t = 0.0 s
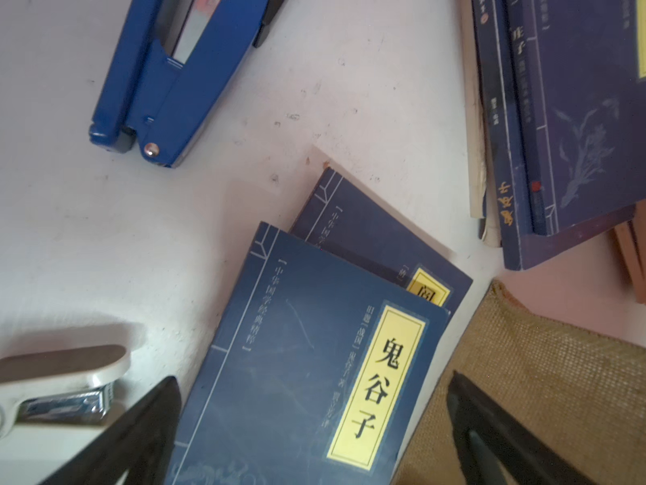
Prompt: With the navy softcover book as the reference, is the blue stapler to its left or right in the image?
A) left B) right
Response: A

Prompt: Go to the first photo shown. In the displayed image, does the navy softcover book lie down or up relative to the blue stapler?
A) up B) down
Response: B

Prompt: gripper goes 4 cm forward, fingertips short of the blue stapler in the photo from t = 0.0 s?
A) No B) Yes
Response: B

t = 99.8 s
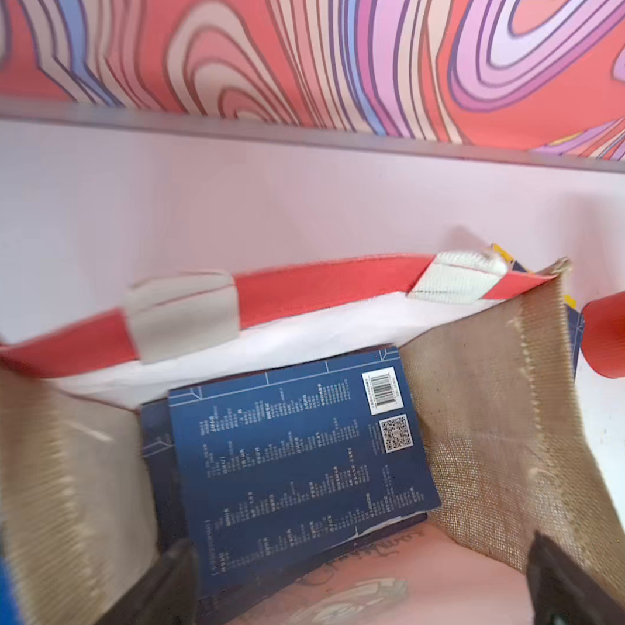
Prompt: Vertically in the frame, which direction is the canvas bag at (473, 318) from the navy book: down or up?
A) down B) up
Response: B

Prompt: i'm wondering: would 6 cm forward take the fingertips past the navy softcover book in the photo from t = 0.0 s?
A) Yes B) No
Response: A

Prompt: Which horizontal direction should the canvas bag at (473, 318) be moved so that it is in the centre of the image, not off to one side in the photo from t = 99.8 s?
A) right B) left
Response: B

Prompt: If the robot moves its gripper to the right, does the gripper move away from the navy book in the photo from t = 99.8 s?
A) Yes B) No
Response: A

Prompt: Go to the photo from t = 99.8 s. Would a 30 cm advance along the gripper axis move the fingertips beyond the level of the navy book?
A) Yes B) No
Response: A

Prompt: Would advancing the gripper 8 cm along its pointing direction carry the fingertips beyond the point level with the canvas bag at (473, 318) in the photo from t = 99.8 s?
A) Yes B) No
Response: B

